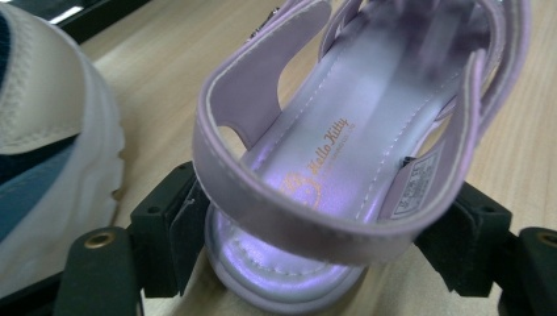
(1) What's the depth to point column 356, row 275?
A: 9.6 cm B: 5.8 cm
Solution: A
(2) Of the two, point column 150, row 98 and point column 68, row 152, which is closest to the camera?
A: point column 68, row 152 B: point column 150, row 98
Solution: A
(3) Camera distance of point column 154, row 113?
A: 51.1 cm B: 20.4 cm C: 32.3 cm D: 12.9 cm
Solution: D
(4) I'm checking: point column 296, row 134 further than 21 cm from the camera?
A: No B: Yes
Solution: A
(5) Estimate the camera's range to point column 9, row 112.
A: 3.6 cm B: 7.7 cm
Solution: B
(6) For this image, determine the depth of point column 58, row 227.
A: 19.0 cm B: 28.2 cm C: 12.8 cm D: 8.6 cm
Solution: D
